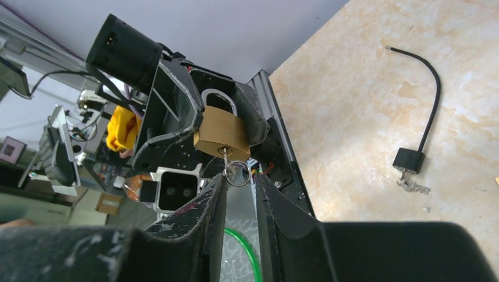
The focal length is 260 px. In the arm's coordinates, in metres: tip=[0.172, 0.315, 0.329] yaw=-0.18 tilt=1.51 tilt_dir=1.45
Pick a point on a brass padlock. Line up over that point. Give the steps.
Brass padlock: at (220, 134)
Going straight down, the gripper lands at: (409, 256)
Error right in the image ≈ -0.001 m
Error up in the image ≈ 0.023 m
Image right, in the arm's axes = (cos(yaw), sin(yaw)) = (cos(-0.18), sin(-0.18)) = (0.984, -0.179)
Image up, in the arm's axes = (-sin(yaw), cos(yaw)) = (0.179, 0.984)
Move = error right × image right + error up × image up = -0.001 × (0.984, -0.179) + 0.023 × (0.179, 0.984) = (0.003, 0.023) m
Target = tip + move = (0.172, 0.315) + (0.003, 0.023) = (0.175, 0.338) m
Length of the move = √(0.003² + 0.023²) = 0.023 m
Lined up before the move (within 0.02 m)? 0.023 ≥ 0.02, so no
